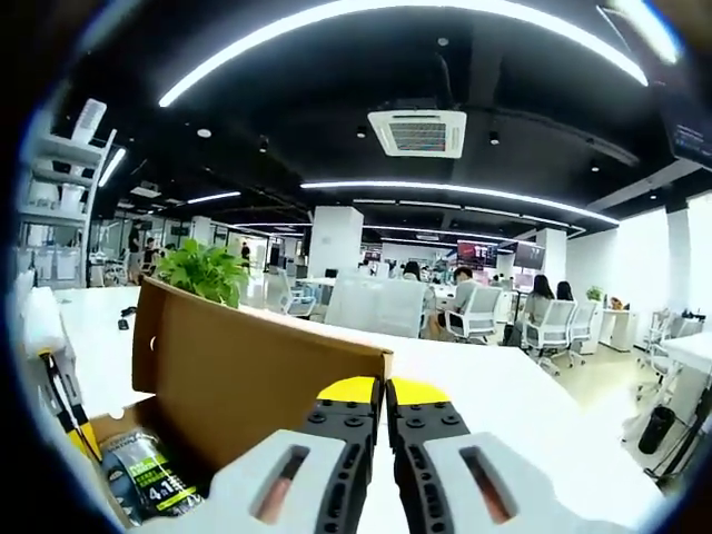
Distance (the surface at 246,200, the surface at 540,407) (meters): 5.69
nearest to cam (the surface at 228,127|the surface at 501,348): surface at 501,348
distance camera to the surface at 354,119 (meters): 2.21
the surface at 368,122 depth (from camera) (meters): 2.26
